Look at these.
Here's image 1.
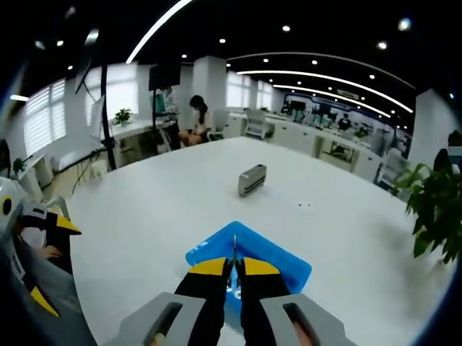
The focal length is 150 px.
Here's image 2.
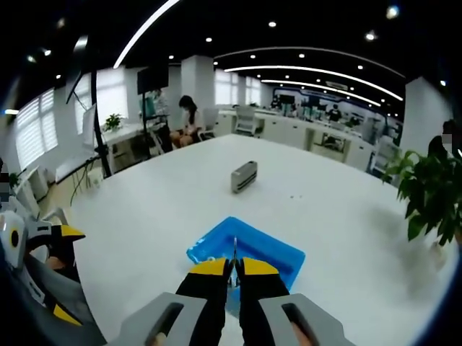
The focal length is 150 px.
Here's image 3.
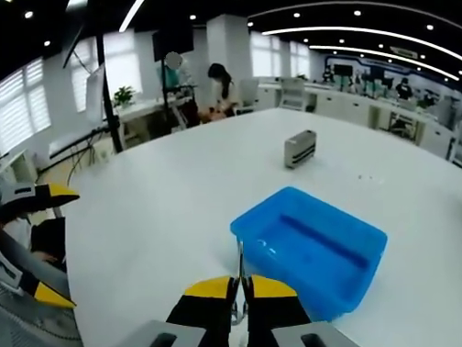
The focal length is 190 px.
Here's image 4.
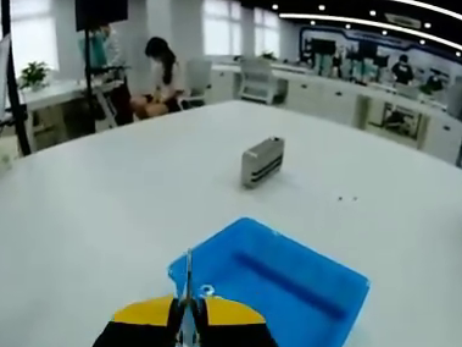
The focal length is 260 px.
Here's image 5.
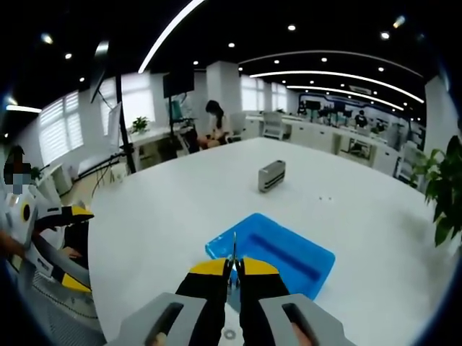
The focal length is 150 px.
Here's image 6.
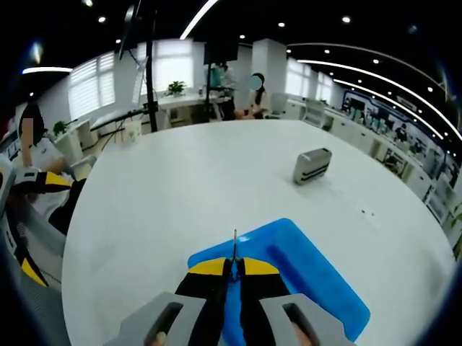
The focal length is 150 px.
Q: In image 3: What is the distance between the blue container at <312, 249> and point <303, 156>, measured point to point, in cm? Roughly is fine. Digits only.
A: 27
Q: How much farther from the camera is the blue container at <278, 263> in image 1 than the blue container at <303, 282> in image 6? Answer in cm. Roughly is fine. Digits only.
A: 9
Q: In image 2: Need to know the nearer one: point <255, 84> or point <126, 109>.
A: point <126, 109>
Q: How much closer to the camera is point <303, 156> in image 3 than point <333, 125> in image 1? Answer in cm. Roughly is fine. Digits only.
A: 369
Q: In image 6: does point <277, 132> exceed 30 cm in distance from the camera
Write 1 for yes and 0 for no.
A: 1
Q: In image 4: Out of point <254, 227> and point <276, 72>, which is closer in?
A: point <254, 227>
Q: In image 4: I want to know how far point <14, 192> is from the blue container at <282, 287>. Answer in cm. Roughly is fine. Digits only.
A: 52
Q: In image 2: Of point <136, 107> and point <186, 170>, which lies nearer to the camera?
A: point <186, 170>
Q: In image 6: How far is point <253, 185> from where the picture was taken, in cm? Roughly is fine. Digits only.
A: 30
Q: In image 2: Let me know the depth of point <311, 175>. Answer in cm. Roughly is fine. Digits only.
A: 60
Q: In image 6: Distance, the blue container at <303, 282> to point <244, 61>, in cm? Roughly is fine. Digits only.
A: 514
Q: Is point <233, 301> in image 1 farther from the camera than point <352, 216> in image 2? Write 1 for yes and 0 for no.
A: 0
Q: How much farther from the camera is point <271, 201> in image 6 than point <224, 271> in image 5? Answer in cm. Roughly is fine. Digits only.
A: 19
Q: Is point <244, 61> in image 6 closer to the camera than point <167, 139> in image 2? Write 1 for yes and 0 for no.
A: 0
